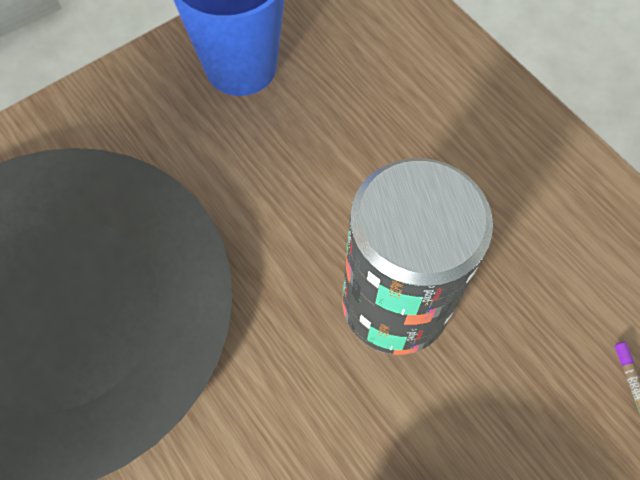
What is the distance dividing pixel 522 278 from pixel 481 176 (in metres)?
0.076

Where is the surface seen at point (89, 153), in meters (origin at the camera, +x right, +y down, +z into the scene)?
(-0.151, -0.057, 0.456)

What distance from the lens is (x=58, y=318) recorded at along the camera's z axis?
1.387 ft

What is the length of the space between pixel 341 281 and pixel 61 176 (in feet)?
0.637

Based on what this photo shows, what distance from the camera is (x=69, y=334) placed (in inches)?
16.47

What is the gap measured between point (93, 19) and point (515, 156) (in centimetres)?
122.7

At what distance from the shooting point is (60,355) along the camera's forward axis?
413 mm

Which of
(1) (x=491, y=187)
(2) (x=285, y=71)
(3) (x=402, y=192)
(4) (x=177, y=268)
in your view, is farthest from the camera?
(2) (x=285, y=71)

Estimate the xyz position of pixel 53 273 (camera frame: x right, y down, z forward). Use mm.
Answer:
(-166, 21, 435)

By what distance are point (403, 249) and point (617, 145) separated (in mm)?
1168

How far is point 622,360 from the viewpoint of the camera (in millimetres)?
412

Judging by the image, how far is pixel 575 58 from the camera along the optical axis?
56.09 inches

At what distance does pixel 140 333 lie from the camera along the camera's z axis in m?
0.419

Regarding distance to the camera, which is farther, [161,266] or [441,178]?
[161,266]

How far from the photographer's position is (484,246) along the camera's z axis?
0.317 m

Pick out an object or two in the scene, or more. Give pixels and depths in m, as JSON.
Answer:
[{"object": "can", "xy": [412, 252], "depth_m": 0.313}]

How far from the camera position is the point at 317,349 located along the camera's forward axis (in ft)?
1.376
